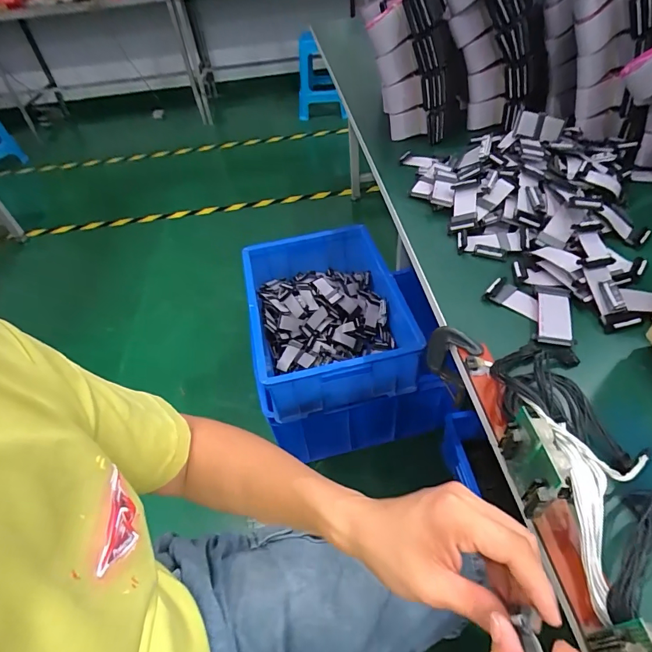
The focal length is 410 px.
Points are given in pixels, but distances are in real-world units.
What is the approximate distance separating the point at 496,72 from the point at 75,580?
91.7 centimetres

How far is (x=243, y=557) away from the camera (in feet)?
1.47

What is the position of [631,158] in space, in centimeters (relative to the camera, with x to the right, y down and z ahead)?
(50.3, -27.7, 67.0)

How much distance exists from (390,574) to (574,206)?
1.596ft

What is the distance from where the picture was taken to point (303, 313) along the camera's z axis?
1.03m

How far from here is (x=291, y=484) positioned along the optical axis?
13.99 inches

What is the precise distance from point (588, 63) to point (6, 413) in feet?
2.91

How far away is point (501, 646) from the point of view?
0.782 feet

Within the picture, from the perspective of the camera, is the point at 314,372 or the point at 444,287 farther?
the point at 314,372

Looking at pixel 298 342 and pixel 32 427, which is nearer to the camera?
pixel 32 427

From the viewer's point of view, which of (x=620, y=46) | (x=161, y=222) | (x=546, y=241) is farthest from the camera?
(x=161, y=222)

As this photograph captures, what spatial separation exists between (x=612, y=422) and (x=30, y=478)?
47.3cm

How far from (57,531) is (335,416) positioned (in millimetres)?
838

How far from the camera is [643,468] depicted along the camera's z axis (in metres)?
0.35

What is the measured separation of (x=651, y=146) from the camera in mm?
670

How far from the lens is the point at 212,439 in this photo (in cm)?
42.5

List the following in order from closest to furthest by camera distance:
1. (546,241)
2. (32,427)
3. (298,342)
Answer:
(32,427) → (546,241) → (298,342)

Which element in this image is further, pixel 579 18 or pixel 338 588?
pixel 579 18

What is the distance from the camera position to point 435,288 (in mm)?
588

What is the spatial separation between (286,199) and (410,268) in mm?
1366

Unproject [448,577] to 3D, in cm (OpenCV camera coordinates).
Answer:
(8.1, 16.6, 26.9)

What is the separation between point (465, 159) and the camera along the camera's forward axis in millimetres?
688

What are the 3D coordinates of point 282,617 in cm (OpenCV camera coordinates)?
(-4.3, 29.2, 40.6)
